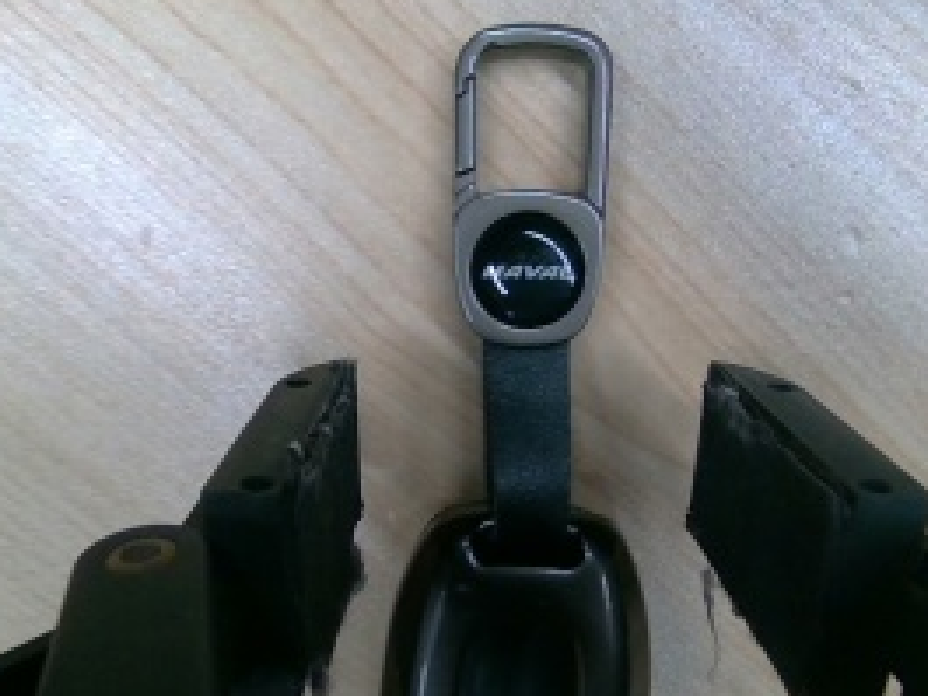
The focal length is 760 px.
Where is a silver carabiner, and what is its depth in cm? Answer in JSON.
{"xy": [527, 232], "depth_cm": 10.2}
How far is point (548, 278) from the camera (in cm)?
10.4
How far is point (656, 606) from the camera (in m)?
0.126
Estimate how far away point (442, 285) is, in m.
0.114
